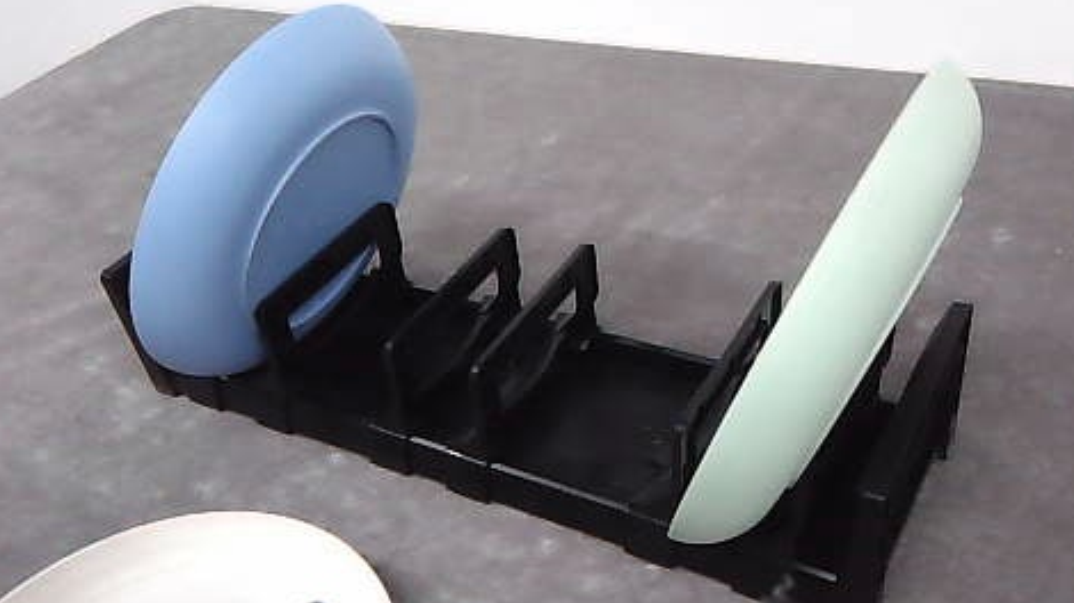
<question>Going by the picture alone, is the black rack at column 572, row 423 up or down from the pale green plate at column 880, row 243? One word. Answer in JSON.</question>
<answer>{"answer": "down"}</answer>
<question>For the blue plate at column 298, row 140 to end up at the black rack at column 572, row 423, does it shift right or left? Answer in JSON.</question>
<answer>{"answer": "right"}</answer>
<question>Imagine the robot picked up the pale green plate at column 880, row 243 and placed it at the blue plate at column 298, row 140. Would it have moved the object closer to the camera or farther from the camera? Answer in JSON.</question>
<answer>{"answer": "farther"}</answer>
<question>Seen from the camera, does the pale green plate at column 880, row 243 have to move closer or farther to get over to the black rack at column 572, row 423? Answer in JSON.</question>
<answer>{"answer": "farther"}</answer>
